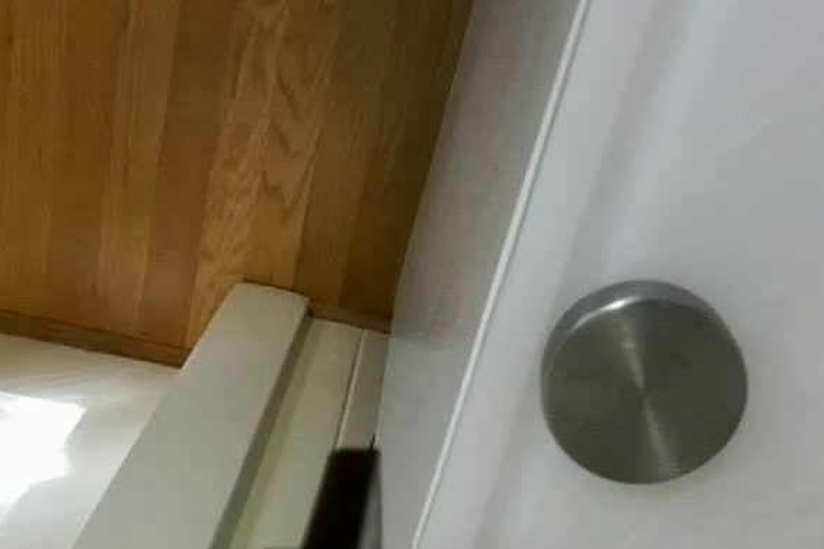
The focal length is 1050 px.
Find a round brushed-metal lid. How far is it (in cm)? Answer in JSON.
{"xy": [640, 356], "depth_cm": 22.5}
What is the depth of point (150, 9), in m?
1.116
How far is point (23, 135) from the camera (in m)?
1.171
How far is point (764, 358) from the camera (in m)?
0.237
